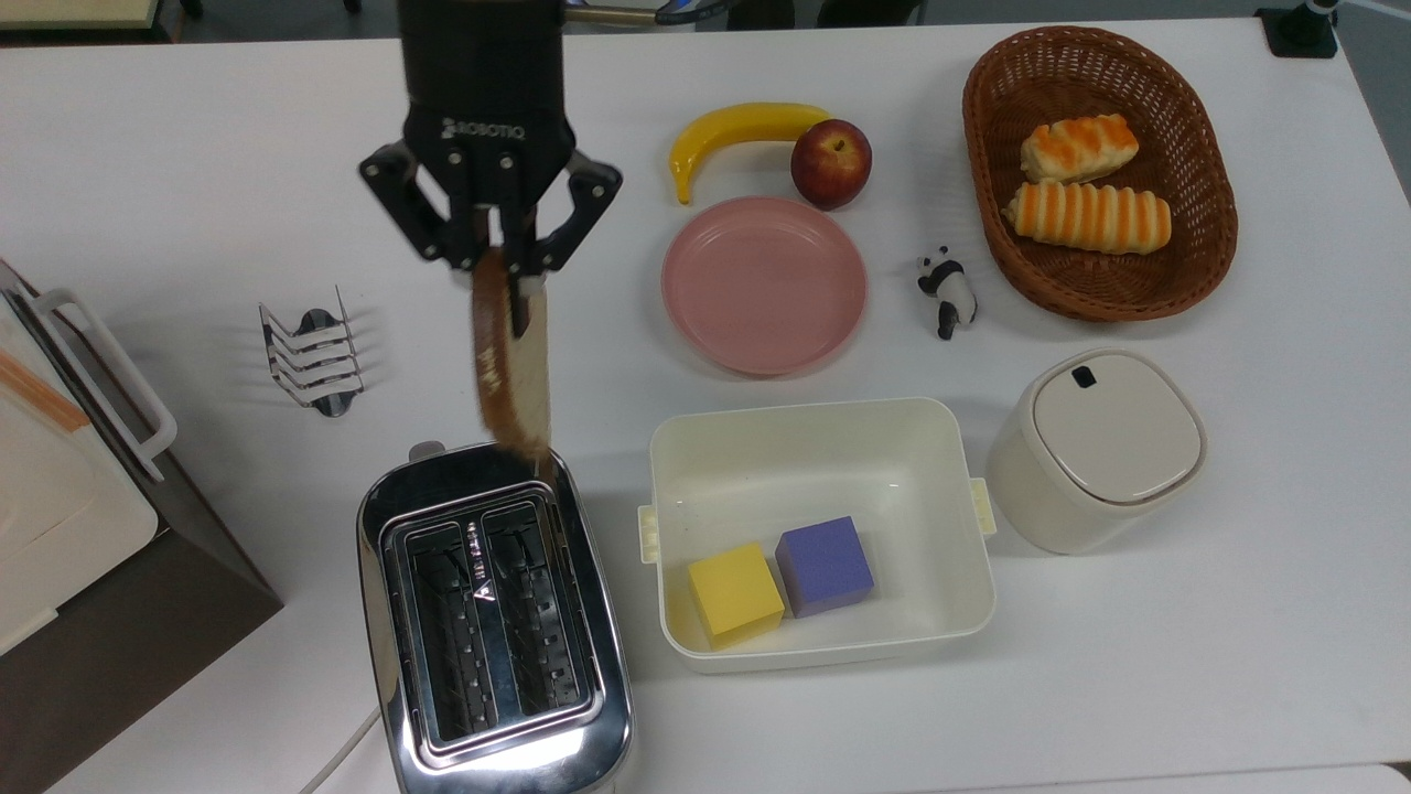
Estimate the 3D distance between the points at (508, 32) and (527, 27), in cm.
0.9
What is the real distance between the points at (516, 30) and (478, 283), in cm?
13.9
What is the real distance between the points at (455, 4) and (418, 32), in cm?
3.7
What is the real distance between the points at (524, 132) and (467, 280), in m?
0.09
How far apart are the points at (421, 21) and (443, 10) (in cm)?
1.1
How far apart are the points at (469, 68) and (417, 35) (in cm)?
2.8
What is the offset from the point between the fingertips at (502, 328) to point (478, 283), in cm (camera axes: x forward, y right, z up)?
-2.5, -0.7, 2.2
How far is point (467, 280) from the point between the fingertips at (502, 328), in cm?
3.5
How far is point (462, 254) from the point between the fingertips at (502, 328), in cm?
5.2
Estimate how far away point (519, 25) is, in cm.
43.0
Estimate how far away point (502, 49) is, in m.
0.43
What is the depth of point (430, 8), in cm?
43.1
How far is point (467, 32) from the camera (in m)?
0.42
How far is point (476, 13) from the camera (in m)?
0.43
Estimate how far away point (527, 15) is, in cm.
43.1
